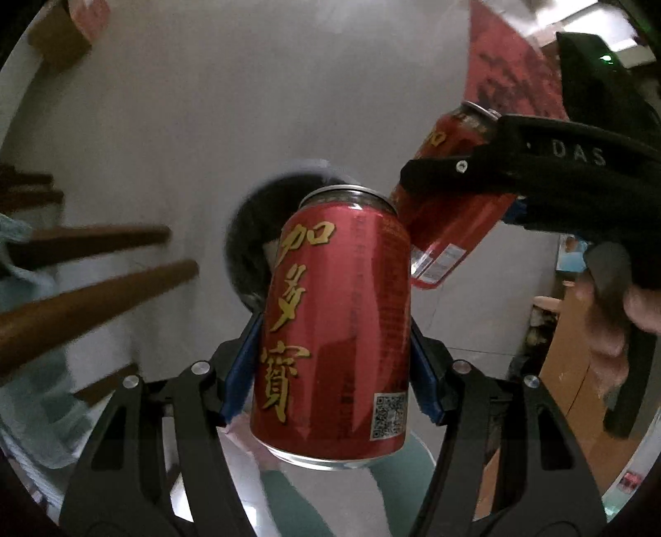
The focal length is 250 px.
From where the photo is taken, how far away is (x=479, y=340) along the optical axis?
56.6cm

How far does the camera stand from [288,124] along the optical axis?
49.7 centimetres

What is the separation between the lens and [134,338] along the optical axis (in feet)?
1.616

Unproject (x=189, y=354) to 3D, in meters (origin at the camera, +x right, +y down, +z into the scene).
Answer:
(-0.350, 0.236, 0.525)

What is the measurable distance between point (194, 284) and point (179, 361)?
0.691ft

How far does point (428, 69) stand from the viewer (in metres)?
0.508

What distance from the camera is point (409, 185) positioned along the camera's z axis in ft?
0.386

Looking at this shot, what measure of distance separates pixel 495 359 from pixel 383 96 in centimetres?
77.5

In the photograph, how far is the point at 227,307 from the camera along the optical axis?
53.8 centimetres

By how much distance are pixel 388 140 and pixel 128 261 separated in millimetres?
688

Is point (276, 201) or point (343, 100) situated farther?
point (343, 100)

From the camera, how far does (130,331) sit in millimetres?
490

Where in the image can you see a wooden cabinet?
[578, 372]

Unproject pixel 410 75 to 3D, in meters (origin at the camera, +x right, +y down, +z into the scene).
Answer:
(0.200, -0.470, 0.506)

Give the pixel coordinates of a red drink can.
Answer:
(335, 326)

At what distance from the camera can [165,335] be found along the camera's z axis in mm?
510

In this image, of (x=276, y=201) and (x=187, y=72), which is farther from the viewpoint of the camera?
(x=187, y=72)

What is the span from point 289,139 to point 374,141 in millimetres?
187
